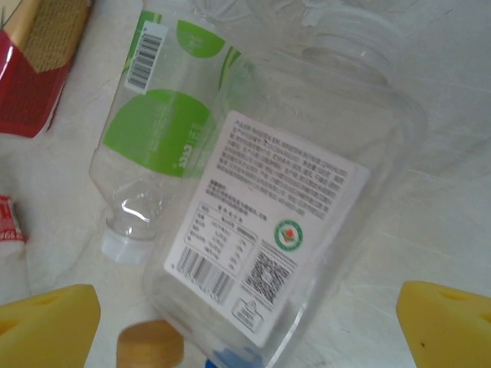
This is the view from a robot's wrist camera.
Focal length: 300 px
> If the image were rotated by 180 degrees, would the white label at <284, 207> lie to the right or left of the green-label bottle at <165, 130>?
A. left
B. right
A.
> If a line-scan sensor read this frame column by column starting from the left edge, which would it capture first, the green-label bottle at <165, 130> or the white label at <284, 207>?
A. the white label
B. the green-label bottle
B.
